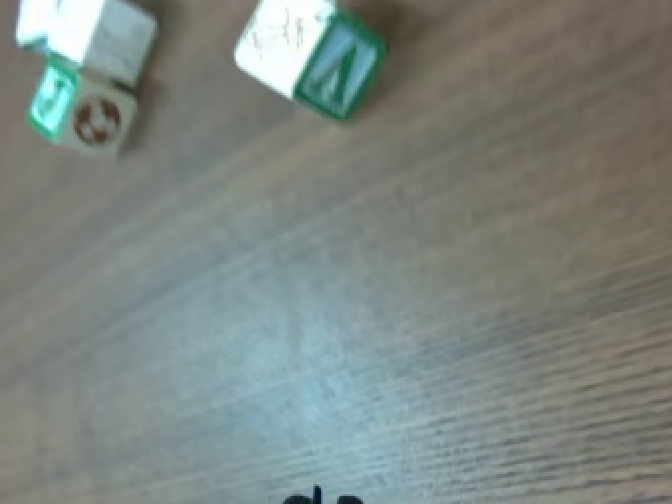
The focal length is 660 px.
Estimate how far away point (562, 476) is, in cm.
16.2
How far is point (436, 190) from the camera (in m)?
0.194
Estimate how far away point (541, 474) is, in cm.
16.5
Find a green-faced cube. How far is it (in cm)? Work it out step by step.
Position in the image: (311, 53)
Opposite edges: (252, 17), (369, 80)
Apparent size = sqrt((369 - 252)**2 + (80 - 17)**2) = 133 px
Actual size ~ 4.1 cm
Depth = focal length * actual size / apparent size = 660 * 4.1 / 133 = 20.3 cm
